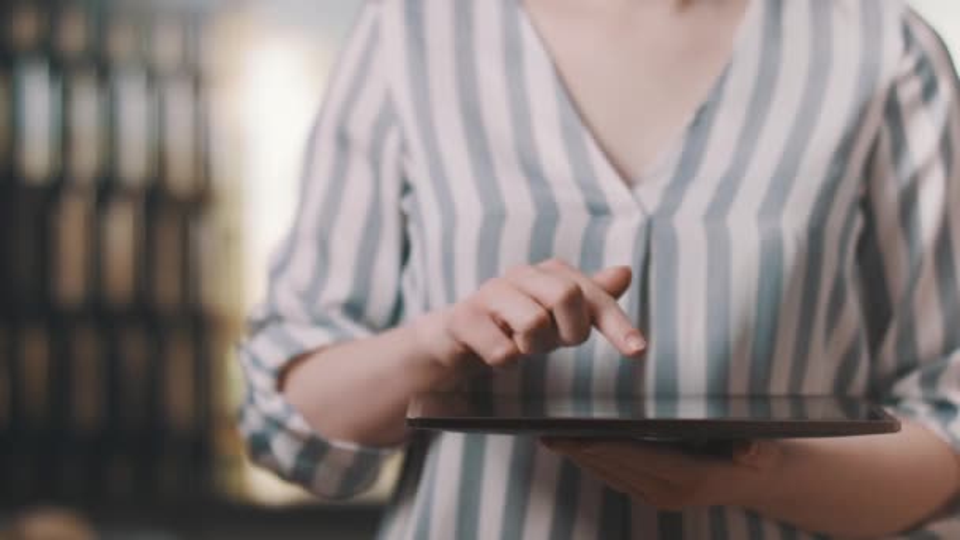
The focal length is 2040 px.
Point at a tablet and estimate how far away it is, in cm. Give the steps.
Pixel: (649, 417)
Endpoints: (408, 412), (896, 422)
Size in the image = sqrt((896 - 408)^2 + (422 - 412)^2) = 488 px
Real size: about 24.5 cm
Distance from the camera = focal length * real size / size in the image = 2040 * 24.5 / 488 = 102.4 cm
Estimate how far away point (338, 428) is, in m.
1.334
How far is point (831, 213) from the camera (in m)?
1.293
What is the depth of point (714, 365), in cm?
127.3
